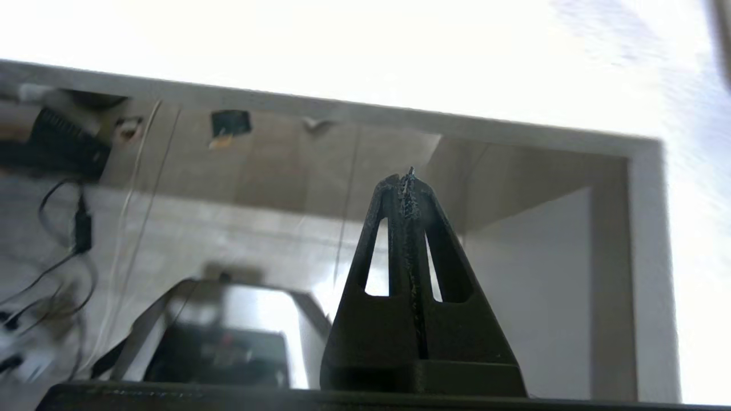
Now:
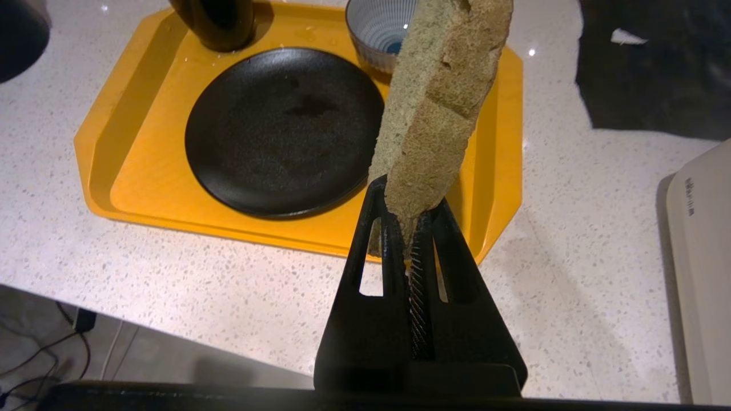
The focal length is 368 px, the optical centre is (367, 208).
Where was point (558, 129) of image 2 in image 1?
out of view
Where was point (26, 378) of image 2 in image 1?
[33, 301]
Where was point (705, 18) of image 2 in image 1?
out of view
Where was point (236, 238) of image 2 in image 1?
out of view
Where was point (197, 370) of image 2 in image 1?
[207, 274]
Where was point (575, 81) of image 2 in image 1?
out of view
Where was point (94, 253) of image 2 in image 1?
[78, 22]
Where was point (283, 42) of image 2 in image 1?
out of view
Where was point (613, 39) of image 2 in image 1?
out of view
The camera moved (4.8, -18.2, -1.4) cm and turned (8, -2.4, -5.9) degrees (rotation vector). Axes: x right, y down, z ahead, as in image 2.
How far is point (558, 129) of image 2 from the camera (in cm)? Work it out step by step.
Same point in image 1: out of view, so can't triangulate
Estimated depth ≈ 38.4 cm
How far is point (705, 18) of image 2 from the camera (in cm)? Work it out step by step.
Same point in image 1: out of view, so can't triangulate
Estimated depth ≈ 42.6 cm
